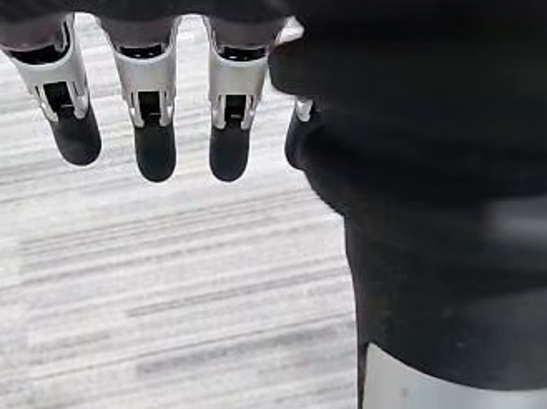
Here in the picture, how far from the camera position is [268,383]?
54.4 cm

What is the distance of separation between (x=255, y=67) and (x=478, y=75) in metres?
0.103

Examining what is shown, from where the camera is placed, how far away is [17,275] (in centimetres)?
58.5

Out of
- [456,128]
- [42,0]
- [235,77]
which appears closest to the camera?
[456,128]

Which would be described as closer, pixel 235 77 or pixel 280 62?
pixel 280 62

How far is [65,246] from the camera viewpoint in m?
0.611

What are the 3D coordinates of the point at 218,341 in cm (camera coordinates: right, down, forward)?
(-6.3, 15.8, 56.4)

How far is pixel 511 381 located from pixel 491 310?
0.043ft

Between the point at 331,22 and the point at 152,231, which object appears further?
the point at 152,231

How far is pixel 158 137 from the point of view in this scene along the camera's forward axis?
7.50 inches

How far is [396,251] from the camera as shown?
2.88 inches

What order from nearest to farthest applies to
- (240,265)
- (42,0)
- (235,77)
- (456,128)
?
1. (456,128)
2. (42,0)
3. (235,77)
4. (240,265)

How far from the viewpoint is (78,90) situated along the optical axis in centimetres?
15.0

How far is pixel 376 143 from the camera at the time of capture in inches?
2.80

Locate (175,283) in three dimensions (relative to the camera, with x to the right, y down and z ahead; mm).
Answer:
(-120, 95, 599)

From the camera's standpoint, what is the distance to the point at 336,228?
2.160 feet

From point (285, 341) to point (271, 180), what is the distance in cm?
22.3

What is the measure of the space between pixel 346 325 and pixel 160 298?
0.223m

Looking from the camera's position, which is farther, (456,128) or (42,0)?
(42,0)

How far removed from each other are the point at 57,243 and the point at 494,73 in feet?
2.072

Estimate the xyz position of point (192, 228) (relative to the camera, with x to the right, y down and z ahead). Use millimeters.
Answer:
(-105, 30, 641)

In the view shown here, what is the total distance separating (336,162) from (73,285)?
0.578 m

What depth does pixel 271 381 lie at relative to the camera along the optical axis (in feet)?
1.789
